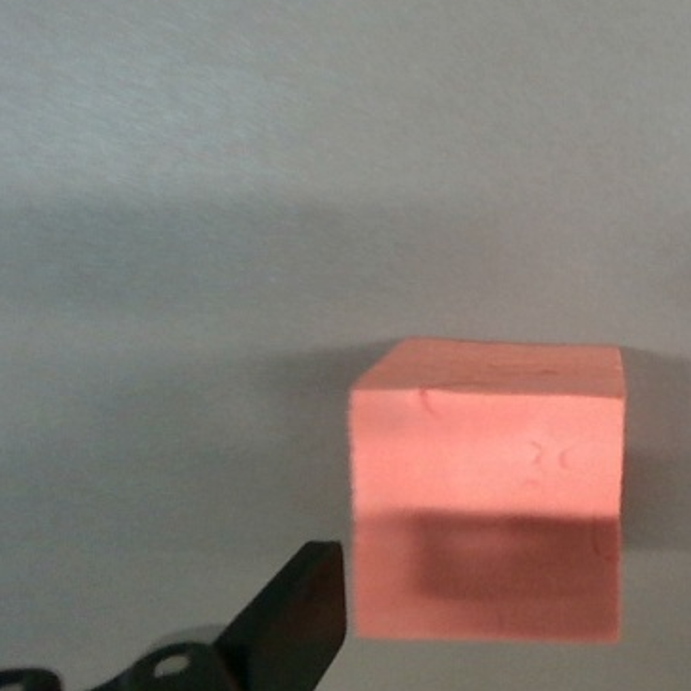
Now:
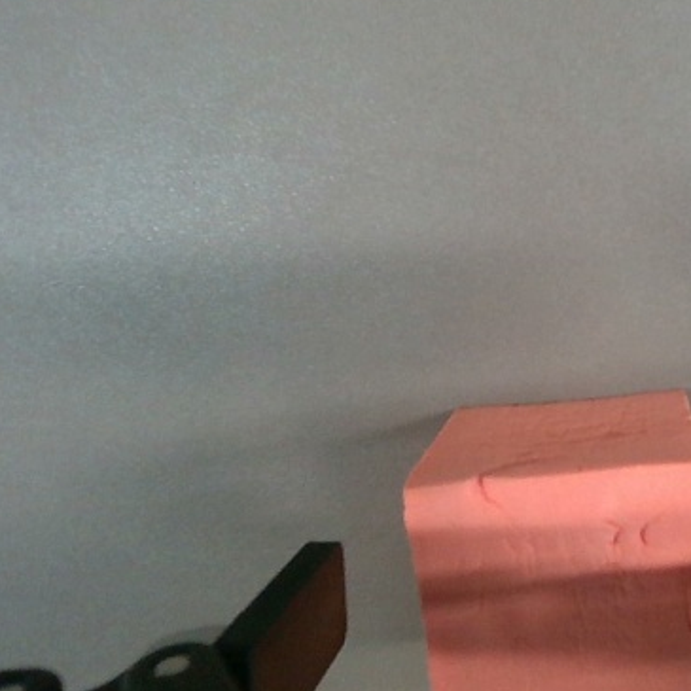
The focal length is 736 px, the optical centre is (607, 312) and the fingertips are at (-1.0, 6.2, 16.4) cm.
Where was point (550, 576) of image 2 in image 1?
[474, 485]
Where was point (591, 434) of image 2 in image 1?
[528, 369]
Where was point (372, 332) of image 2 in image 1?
[336, 255]
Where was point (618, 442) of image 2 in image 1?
[551, 377]
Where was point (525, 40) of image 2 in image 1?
[515, 4]
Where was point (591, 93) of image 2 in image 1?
[570, 63]
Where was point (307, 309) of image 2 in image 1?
[277, 227]
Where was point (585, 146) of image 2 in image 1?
[558, 110]
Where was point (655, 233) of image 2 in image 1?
[612, 199]
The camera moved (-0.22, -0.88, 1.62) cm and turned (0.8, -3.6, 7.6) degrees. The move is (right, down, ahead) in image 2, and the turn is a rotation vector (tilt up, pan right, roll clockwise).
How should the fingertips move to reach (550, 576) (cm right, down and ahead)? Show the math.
Match in image 1: (474, 485)
Lens distortion: small
Without the rotation = (474, 485) rotated by (-0.8, 3.6, -7.6) degrees = (545, 507)
Parallax in y = 507 - 576 = -69 px
Pixels from centre = 507 - 312 = 195 px
Depth = (focal length * move down - pixels from centre * move ahead) / parallax = (736 * (-0.88) - 195 * 1.62) / (-69) = (-647.68 - 315.9) / (-69) = -963.58 / (-69) = 14.0 cm
Right of the camera = (x - centre x) * depth / focal length = (550 - 607) * 14.0 / 736 = -1.1 cm
Down from the camera = (y - centre y) * depth / focal length = (576 - 312) * 14.0 / 736 = 5.0 cm
Offset = (right, down, depth) - fingertips = (-1.1, 5.0, 14.0) - (-1.0, 6.2, 16.4) = (-0.1, -1.2, -2.4) cm
Would closing now pinch that exact spot? maybe
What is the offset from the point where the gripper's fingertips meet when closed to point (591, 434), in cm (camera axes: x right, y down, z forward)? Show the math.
Match in image 1: (528, 369)
Lens distortion: small
Without the rotation = (528, 369) rotated by (-0.8, 3.6, -7.6) degrees = (583, 386)
Parallax in y = 386 - 434 = -48 px
Pixels from centre = 386 - 312 = 74 px
Depth = (focal length * move down - pixels from centre * move ahead) / parallax = (736 * (-0.88) - 74 * 1.62) / (-48) = (-647.68 - 119.88) / (-48) = -767.56 / (-48) = 16.0 cm
Right of the camera = (x - centre x) * depth / focal length = (591 - 607) * 16.0 / 736 = -0.3 cm
Down from the camera = (y - centre y) * depth / focal length = (434 - 312) * 16.0 / 736 = 2.7 cm
Offset = (right, down, depth) - fingertips = (-0.3, 2.7, 16.0) - (-1.0, 6.2, 16.4) = (0.7, -3.5, -0.4) cm
Would closing now pinch that exact spot? no
